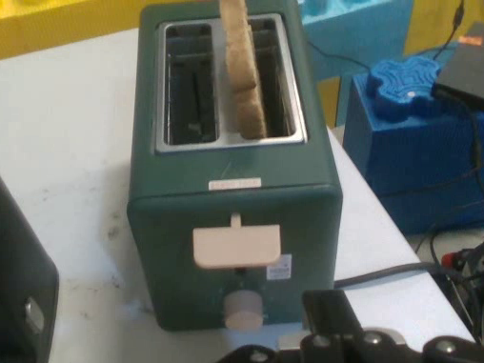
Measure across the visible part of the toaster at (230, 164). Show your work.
True size ≈ 12.1 cm
Edges: (131, 167), (335, 161)
Size in the image = √((335 - 131)² + (167 - 161)²) = 204 px
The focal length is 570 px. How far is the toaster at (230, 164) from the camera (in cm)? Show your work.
Depth = focal length · true size / size in the image = 570 · 12.1 / 204 = 33.8 cm
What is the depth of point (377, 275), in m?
0.465
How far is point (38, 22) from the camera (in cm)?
90.3
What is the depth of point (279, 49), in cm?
40.9
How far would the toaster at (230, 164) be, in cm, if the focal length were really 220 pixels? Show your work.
Depth = focal length · true size / size in the image = 220 · 12.1 / 204 = 13.0 cm
